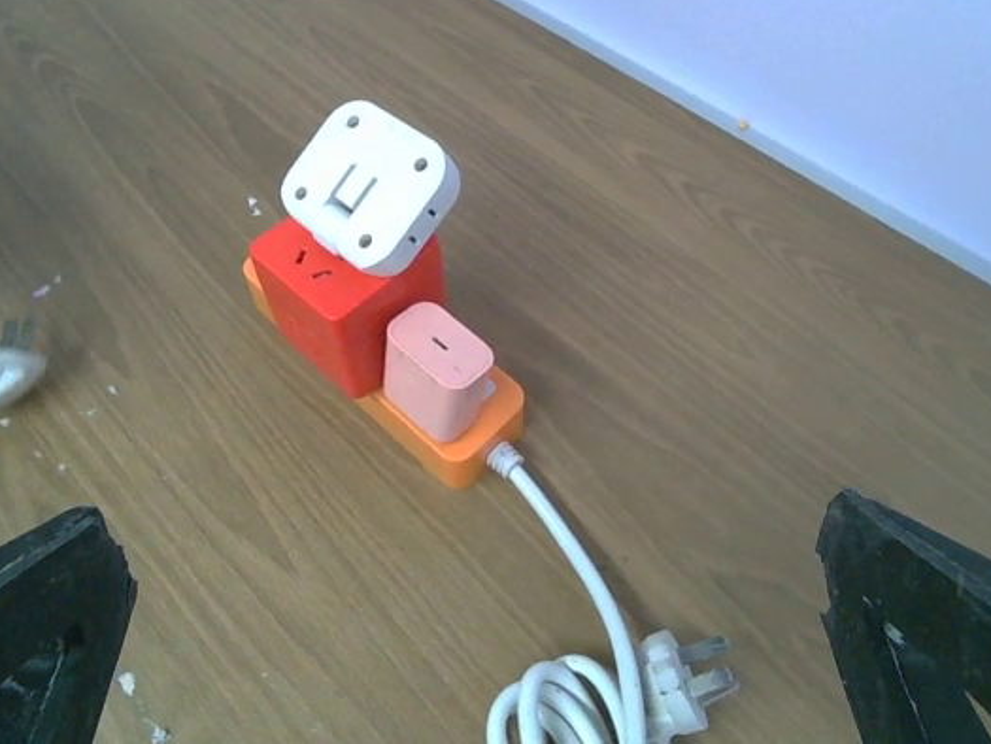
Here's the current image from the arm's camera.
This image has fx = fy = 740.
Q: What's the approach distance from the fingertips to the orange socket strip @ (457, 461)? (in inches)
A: About 7.0 in
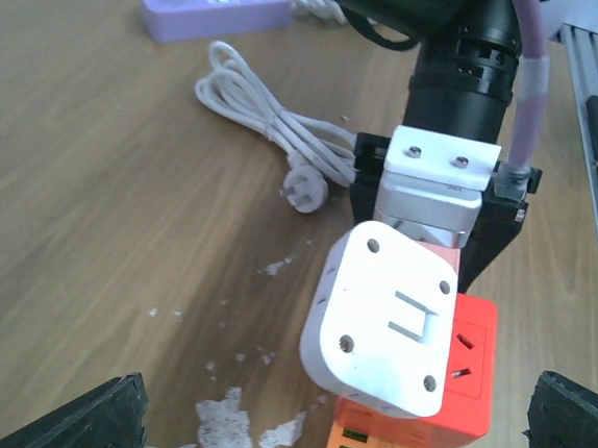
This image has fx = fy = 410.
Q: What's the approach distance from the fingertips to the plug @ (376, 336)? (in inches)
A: About 1.6 in
